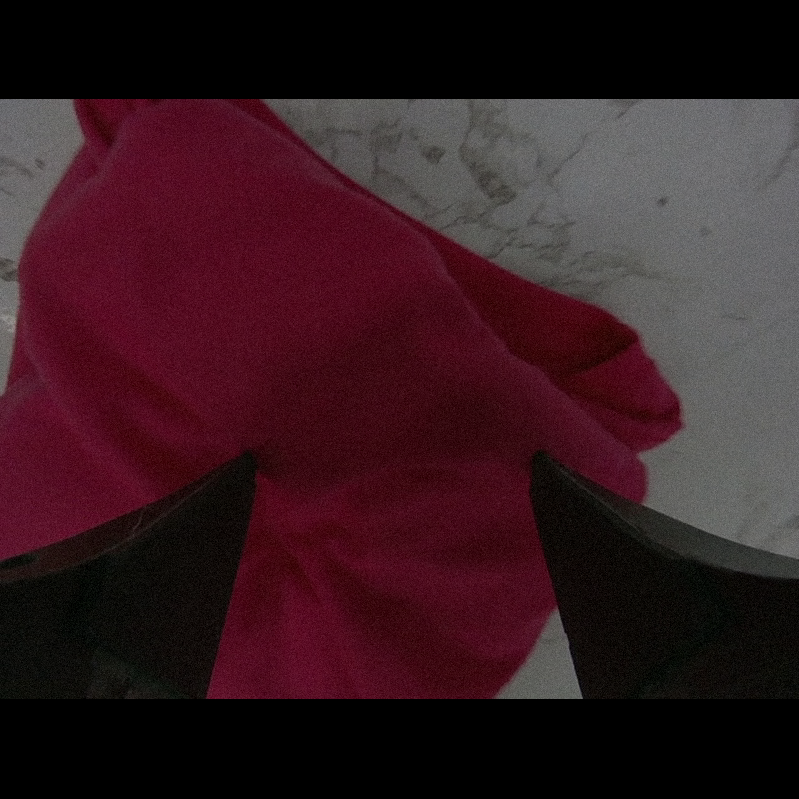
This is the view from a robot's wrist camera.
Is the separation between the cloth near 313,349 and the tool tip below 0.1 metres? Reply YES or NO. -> YES
